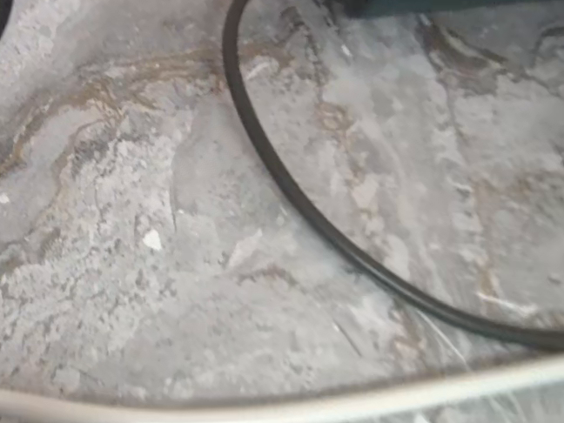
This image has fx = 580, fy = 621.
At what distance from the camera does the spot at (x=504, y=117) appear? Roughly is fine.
0.22 m.
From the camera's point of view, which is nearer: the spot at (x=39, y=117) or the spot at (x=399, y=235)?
The spot at (x=39, y=117).
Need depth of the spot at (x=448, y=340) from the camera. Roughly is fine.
0.18 m.
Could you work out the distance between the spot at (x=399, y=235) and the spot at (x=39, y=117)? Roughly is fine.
0.11 m.
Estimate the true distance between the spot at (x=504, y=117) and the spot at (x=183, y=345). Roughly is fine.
0.12 m.
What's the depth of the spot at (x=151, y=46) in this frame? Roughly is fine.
0.18 m.
